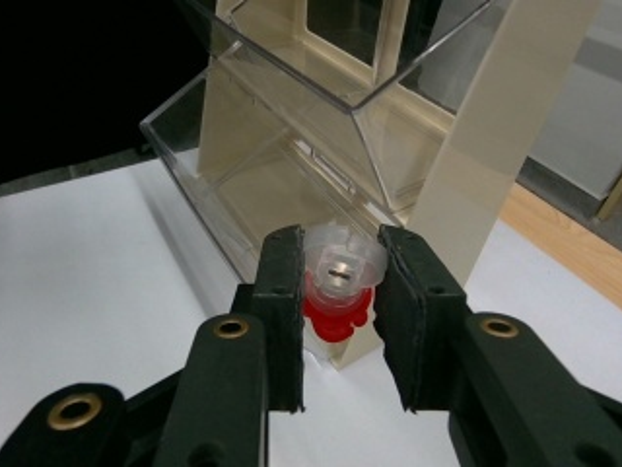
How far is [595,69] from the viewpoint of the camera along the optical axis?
1.23 metres

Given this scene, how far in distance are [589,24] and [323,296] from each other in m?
0.21

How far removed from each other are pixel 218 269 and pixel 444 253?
7.63 inches

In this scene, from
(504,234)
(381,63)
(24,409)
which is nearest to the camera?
(24,409)

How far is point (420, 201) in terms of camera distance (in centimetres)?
22.0

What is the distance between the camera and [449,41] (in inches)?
6.54

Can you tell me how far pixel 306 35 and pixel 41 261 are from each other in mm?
317

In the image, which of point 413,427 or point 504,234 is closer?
point 413,427

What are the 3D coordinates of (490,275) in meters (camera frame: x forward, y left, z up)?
(0.381, -0.161, -0.037)

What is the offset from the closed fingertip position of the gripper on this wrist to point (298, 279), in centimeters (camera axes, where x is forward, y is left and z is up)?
(-3.1, 0.9, -0.2)

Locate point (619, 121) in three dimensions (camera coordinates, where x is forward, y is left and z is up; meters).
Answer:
(1.216, -0.883, 0.321)

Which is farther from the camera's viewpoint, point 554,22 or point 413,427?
point 413,427

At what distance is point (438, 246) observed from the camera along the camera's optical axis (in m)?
0.27

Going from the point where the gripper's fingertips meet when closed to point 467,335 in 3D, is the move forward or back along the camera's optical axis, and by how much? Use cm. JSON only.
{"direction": "back", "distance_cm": 4.4}

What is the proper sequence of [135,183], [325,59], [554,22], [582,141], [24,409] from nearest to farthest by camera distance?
[554,22]
[24,409]
[325,59]
[135,183]
[582,141]

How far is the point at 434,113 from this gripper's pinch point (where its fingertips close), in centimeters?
10.9

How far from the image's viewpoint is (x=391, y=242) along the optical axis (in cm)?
9.7

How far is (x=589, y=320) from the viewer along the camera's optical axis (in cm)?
34.8

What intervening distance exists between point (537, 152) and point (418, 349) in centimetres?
162.2

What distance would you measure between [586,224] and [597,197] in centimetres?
9.2

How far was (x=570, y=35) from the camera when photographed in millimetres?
201

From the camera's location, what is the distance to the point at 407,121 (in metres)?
0.18

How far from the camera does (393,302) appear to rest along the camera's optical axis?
8.6 cm

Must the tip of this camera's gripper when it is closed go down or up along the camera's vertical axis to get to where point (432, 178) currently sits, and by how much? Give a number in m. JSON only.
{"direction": "up", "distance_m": 0.034}

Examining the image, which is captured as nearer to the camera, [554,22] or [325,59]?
[554,22]

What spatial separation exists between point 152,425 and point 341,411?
24.3 cm

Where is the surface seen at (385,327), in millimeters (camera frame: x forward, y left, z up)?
(91, -16, -20)
